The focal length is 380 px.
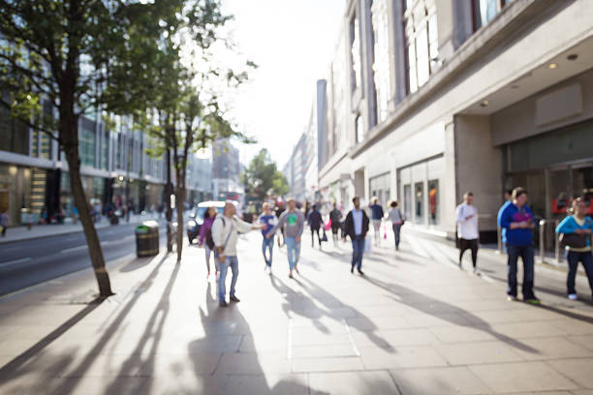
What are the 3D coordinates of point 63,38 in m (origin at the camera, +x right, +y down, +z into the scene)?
(-4.91, -3.36, 8.00)

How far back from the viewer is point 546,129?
11.0m

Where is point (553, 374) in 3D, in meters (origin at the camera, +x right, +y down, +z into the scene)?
(2.40, 1.65, 3.54)

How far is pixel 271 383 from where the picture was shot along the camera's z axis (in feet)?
11.4

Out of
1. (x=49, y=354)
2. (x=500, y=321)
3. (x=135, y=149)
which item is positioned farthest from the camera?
(x=135, y=149)

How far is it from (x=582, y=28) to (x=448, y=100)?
636 centimetres

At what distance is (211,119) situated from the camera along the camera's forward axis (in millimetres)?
15008

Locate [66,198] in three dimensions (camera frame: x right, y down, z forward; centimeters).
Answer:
(-2089, 13, 3450)

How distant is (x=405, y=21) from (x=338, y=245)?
39.5ft

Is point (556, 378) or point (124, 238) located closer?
point (556, 378)

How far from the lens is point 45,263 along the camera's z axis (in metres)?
11.7

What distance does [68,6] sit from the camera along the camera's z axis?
24.5 ft

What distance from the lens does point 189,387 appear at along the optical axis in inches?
135

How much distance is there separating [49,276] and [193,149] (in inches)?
319

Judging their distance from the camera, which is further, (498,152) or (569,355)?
(498,152)

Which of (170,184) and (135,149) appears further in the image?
(135,149)

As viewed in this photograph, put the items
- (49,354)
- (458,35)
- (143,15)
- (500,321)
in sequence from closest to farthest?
(49,354) → (500,321) → (143,15) → (458,35)

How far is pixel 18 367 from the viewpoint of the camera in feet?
13.1

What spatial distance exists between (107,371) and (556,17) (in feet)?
35.0

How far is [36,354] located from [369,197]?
25.7 m

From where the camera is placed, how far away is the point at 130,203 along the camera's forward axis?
152ft

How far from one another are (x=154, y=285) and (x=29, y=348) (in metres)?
3.69

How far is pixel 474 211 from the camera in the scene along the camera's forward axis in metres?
8.70
